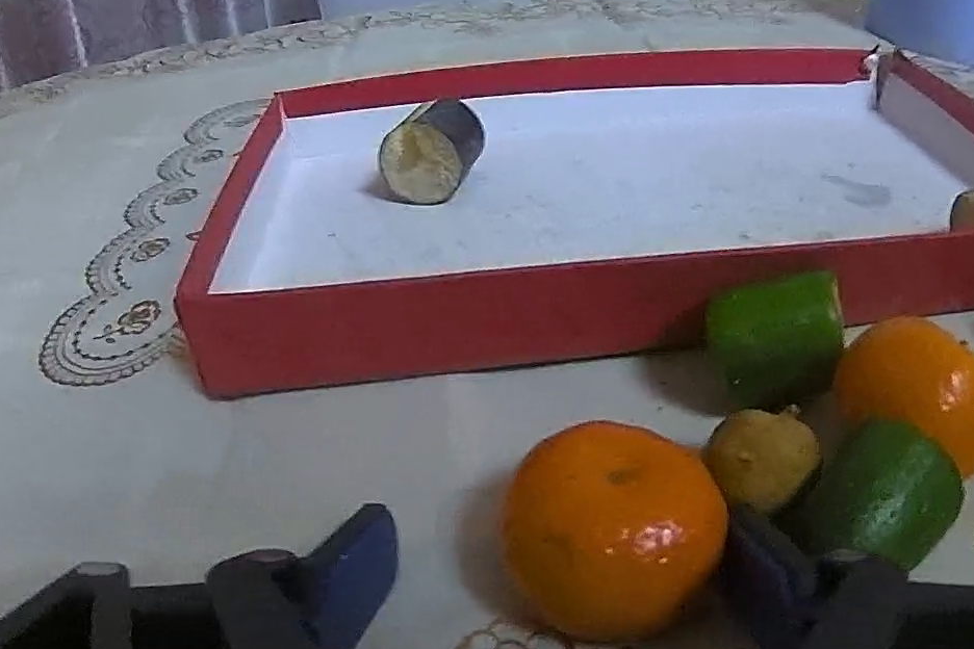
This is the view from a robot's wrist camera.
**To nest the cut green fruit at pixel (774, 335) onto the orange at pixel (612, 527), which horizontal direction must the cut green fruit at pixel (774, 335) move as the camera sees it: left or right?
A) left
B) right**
A

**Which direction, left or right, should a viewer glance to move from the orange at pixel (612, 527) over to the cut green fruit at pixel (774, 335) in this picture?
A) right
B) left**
A

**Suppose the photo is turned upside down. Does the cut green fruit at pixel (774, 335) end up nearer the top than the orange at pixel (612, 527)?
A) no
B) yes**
A

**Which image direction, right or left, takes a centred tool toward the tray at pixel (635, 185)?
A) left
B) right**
B

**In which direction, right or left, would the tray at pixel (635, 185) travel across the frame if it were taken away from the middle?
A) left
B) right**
B

